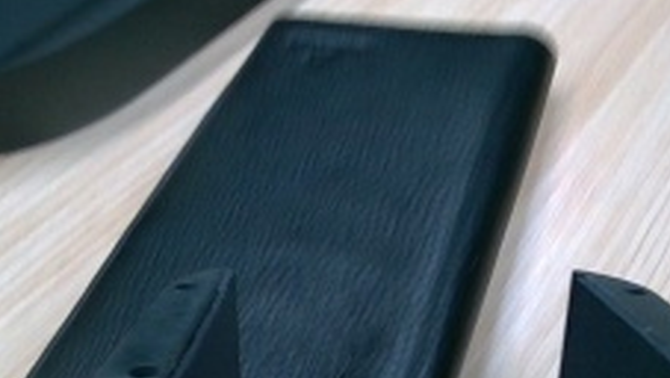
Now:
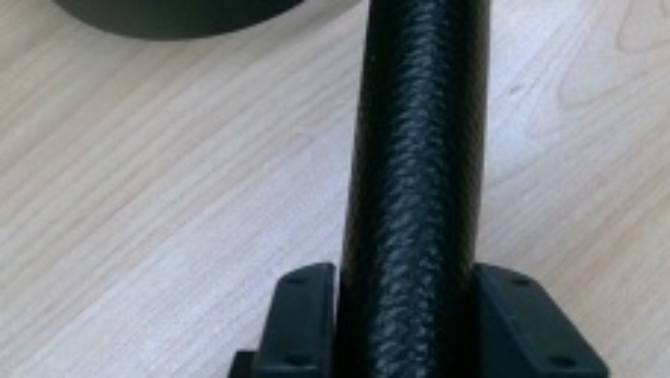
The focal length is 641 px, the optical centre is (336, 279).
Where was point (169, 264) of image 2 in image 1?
out of view
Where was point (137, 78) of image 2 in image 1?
out of view
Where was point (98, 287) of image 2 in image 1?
out of view
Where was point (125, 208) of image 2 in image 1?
out of view
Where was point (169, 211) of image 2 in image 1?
out of view
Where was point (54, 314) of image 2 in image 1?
out of view
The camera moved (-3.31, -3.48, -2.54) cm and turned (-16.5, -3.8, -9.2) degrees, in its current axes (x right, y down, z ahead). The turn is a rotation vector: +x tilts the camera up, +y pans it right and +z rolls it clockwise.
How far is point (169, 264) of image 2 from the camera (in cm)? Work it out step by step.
Same point in image 1: out of view, so can't triangulate
Estimated depth ~ 19.7 cm
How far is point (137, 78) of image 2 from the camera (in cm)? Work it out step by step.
Same point in image 1: out of view, so can't triangulate
Estimated depth ~ 22.5 cm
